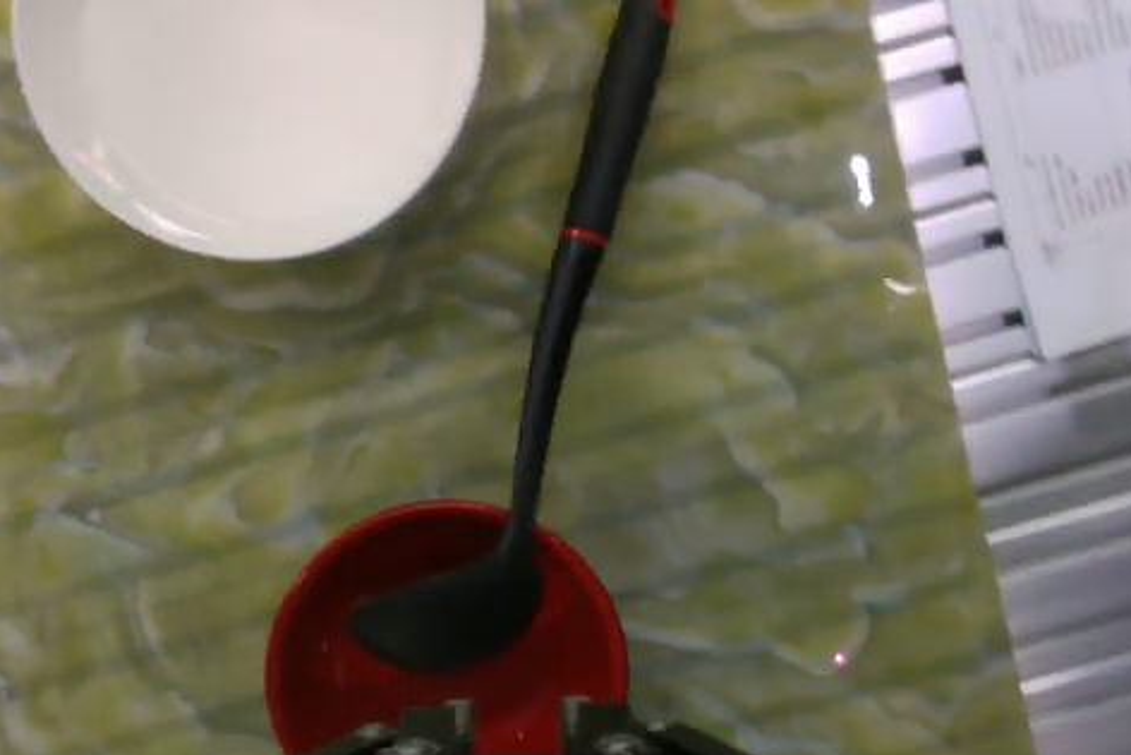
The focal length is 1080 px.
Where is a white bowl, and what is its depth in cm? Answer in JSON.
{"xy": [252, 118], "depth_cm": 48.2}
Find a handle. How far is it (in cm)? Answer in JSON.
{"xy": [645, 58], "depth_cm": 48.9}
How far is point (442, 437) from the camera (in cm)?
52.6
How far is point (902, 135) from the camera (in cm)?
51.0
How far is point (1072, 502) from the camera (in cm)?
53.5
